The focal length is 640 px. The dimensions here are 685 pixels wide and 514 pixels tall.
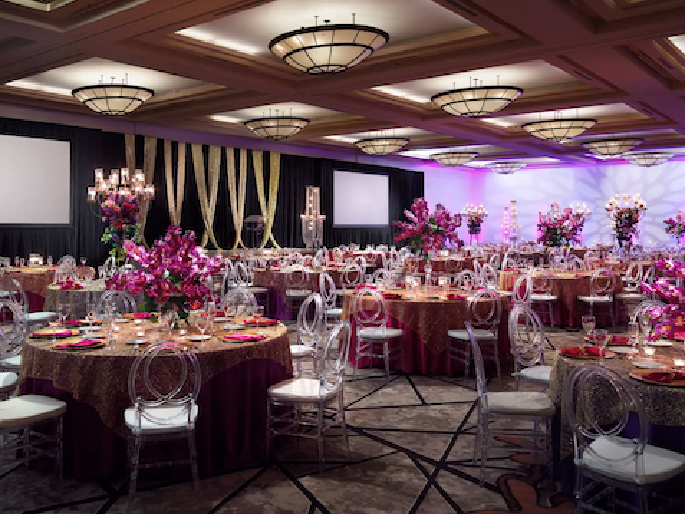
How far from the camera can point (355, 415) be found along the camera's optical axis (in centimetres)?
495

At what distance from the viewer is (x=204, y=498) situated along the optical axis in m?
3.37

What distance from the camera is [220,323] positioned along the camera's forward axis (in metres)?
4.65

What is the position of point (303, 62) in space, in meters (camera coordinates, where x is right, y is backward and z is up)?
(-0.40, -6.61, 2.02)

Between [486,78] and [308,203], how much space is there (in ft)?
23.4

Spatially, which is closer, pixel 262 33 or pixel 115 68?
pixel 262 33

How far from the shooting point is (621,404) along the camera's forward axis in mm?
3092

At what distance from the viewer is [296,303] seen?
977 cm

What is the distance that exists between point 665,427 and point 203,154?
12.5m

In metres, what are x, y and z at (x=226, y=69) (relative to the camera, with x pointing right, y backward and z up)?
(-1.51, -8.24, 2.43)

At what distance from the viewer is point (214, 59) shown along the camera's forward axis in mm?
8012

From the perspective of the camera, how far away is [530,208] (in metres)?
21.8

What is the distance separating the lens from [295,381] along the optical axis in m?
4.06

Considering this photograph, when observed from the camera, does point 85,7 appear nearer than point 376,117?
Yes

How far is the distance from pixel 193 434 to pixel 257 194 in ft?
41.0

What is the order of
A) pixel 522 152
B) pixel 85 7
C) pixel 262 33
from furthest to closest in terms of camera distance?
1. pixel 522 152
2. pixel 262 33
3. pixel 85 7

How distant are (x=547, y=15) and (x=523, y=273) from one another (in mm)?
4197

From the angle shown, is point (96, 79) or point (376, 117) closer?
point (96, 79)

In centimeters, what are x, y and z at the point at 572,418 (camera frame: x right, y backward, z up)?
(103, -289, -72)

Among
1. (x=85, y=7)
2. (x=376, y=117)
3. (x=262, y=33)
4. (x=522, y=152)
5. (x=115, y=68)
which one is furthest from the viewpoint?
(x=522, y=152)

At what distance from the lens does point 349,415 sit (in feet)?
16.2

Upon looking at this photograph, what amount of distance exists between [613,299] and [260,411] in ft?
23.2

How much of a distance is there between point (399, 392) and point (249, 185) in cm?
1054
